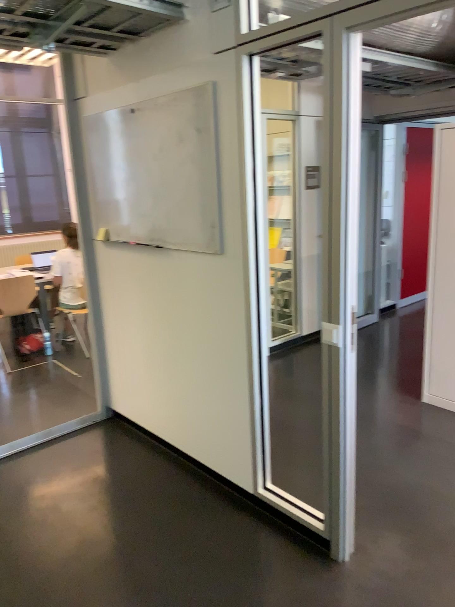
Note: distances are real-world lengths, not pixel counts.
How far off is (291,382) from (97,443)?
1.55 metres

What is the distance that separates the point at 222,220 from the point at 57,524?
1693 millimetres

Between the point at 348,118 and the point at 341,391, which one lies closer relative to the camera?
the point at 348,118

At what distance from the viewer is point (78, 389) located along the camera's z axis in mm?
4055

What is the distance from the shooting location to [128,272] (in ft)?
10.0

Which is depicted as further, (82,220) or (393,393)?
(393,393)

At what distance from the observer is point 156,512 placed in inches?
100.0

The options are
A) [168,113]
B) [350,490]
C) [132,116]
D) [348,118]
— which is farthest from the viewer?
[132,116]

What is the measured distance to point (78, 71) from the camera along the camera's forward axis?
3.04 meters

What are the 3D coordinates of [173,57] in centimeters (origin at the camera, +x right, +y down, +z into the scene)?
(-25, -113, 238)

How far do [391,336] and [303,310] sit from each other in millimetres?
900

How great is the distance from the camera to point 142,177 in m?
2.72

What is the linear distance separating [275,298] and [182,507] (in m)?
2.58

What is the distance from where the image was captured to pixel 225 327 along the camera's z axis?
2.44 metres

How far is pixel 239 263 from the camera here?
2289mm

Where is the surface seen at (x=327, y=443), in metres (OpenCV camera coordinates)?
(0.42, 0.61, 2.08)

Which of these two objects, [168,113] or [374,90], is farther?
[374,90]

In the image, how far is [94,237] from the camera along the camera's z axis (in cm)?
327

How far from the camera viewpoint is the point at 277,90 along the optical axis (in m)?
4.50

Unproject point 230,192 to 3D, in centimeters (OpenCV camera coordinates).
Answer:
(1, -46, 223)

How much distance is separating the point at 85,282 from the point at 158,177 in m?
1.12

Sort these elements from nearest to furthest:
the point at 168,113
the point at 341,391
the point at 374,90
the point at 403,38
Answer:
the point at 341,391, the point at 168,113, the point at 403,38, the point at 374,90

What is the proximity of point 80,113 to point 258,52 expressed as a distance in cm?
145
